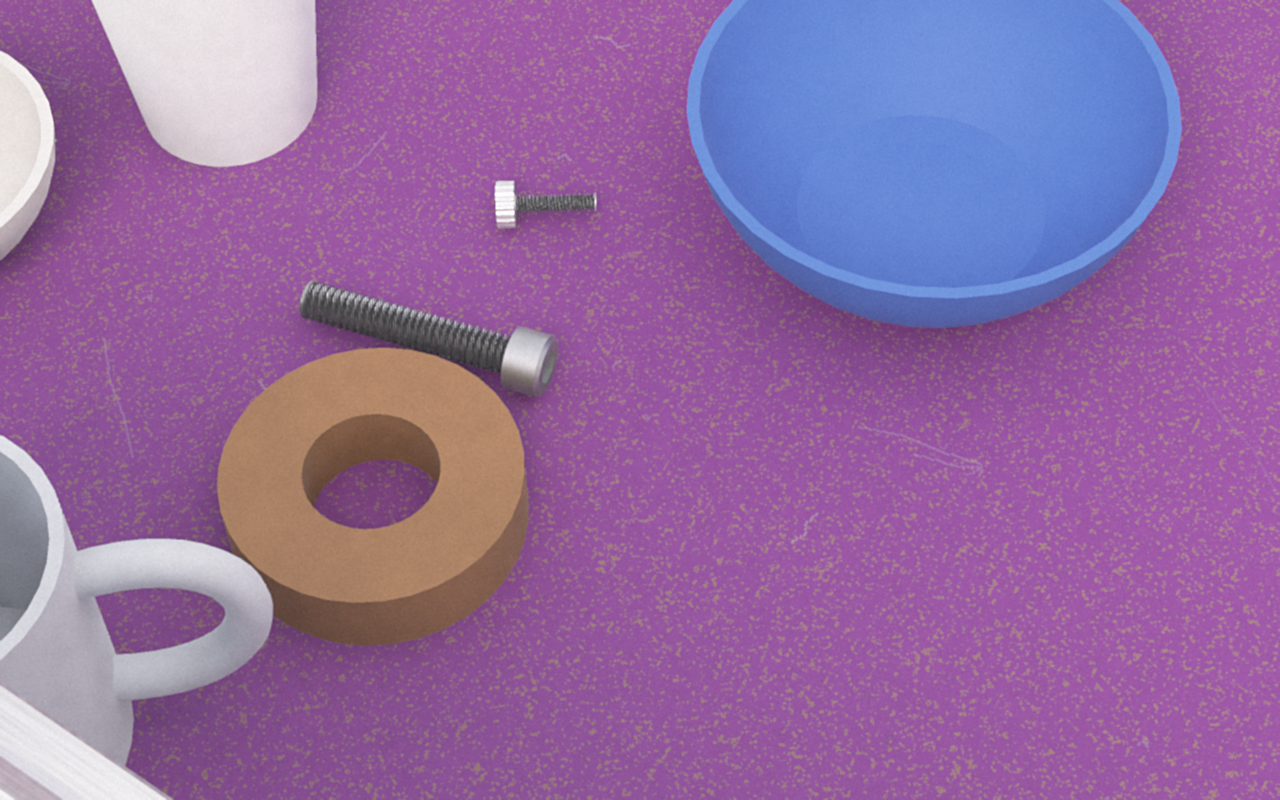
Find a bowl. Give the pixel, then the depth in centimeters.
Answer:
(934,147), 64.6 centimeters

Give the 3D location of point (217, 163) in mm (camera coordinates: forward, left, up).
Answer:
(650, 110, 62)

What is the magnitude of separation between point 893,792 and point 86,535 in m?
0.198

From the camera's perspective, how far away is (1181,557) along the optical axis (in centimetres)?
57.6

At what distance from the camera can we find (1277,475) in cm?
58.9

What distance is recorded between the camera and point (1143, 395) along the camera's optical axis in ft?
1.979

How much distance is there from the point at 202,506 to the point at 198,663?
6.3 cm

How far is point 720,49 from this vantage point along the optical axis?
2.027ft

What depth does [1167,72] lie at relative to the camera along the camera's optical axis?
606 millimetres

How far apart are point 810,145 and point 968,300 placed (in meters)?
0.092

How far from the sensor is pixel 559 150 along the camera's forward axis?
0.653 metres

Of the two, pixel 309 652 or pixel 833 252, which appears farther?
pixel 833 252

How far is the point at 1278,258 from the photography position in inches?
24.70

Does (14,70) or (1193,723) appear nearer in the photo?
(1193,723)

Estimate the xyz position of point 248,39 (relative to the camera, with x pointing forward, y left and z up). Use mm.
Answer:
(611, 96, 89)

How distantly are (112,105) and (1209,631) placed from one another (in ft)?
1.039

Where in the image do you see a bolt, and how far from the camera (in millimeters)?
(535, 203), 632 millimeters

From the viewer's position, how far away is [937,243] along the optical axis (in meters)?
0.627

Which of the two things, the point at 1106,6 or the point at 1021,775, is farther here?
the point at 1106,6
